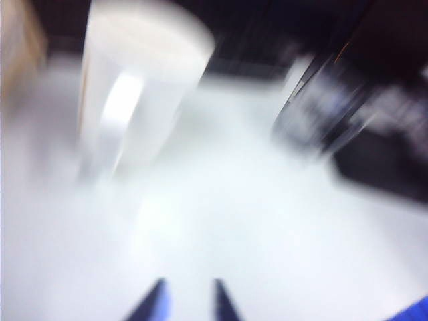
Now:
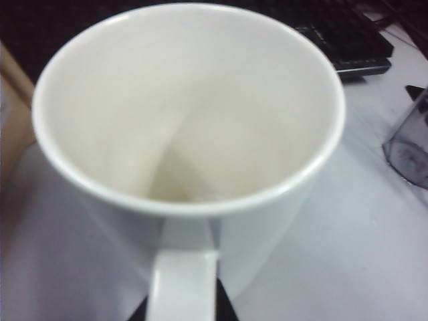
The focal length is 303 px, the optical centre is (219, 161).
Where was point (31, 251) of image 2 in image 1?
[29, 135]
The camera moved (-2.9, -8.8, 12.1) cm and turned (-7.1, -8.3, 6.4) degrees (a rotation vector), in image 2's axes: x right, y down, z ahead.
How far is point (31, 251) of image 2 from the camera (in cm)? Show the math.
Match in image 1: (29, 135)
Lens distortion: small
Without the rotation = (29, 135) rotated by (7.1, 8.3, -6.4) degrees = (80, 118)
Shift in y = 118 - 251 = -133 px
Pixels from centre = 118 - 161 = -43 px
Depth = (focal length · move down - pixels from centre · move ahead) / shift = (303 · (-8.8) - (-43) · 12.1) / (-133) = (-2666.4 - (-520.3)) / (-133) = -2146.1 / (-133) = 16.1 cm
